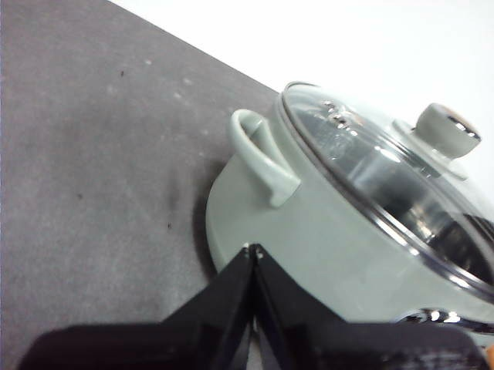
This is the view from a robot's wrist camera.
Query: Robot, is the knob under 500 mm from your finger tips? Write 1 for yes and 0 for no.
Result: 1
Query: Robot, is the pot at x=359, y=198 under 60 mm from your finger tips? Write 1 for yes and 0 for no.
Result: 0
